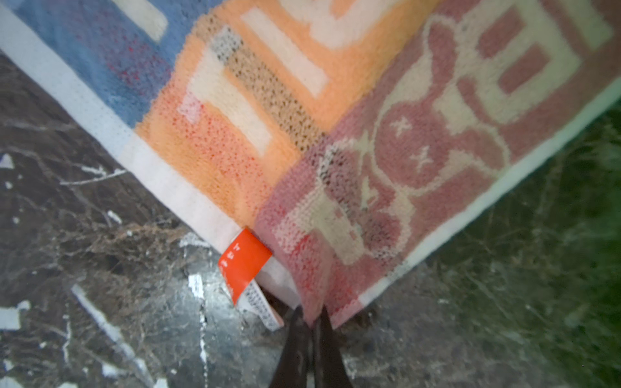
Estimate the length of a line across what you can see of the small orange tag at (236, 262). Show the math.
Actual size ≈ 1.5 cm
Edges: (223, 253), (255, 277)
Size in pixels = √((255 − 223)² + (277 − 253)²) = 40 px
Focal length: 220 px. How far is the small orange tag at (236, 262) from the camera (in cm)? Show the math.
Depth = focal length × actual size ÷ size in pixels = 220 × 1.5 ÷ 40 = 8.2 cm
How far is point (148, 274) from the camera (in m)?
0.10
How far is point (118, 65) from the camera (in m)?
0.08
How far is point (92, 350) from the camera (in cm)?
10.4
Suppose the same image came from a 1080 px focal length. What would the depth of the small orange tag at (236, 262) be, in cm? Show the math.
Depth = focal length × actual size ÷ size in pixels = 1080 × 1.5 ÷ 40 = 40.5 cm
